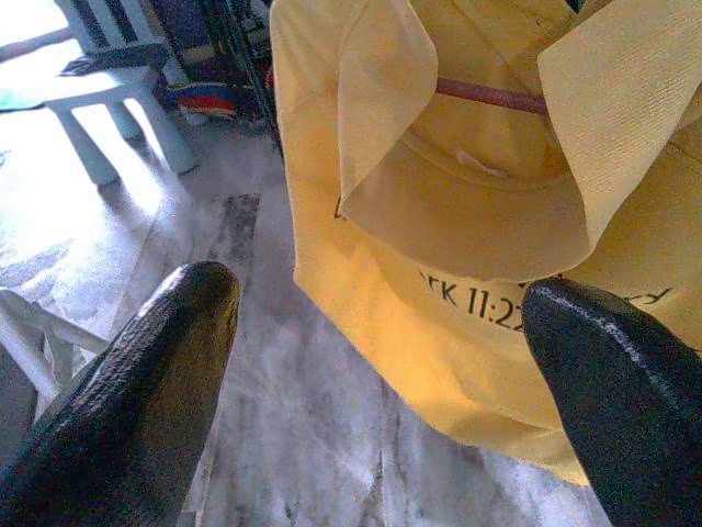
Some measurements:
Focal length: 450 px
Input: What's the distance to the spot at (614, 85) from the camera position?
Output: ~133 millimeters
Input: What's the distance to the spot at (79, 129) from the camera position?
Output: ~1203 millimeters
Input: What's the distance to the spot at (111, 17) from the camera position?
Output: ~1198 millimeters
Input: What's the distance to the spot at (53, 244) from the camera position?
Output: ~1198 millimeters
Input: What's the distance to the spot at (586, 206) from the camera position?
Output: ~148 millimeters
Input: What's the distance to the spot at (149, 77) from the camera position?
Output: ~1148 millimeters
